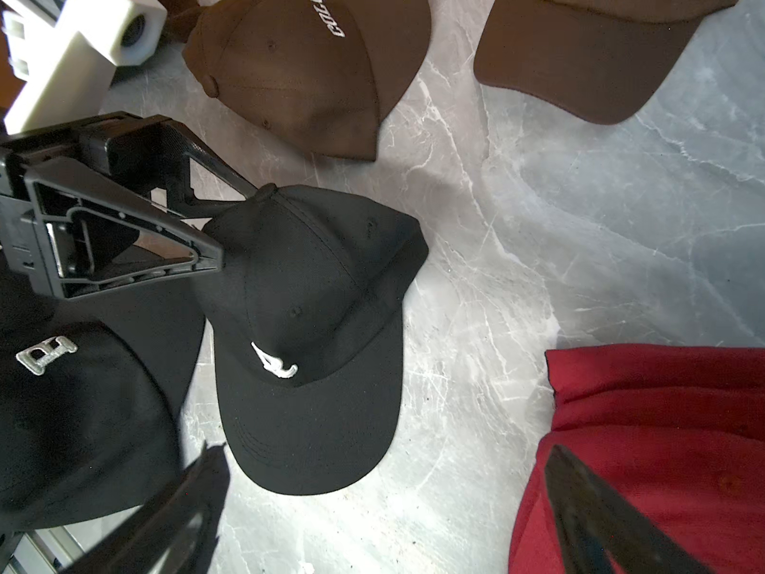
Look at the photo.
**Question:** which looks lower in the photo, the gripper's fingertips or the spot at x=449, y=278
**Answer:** The gripper's fingertips

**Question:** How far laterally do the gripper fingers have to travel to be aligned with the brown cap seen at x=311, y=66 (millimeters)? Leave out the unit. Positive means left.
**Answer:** 64

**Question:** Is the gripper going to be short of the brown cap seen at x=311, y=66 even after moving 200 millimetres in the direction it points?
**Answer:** Yes

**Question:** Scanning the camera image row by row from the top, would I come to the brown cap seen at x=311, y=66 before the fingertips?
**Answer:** Yes

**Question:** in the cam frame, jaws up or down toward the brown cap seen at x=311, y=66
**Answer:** up

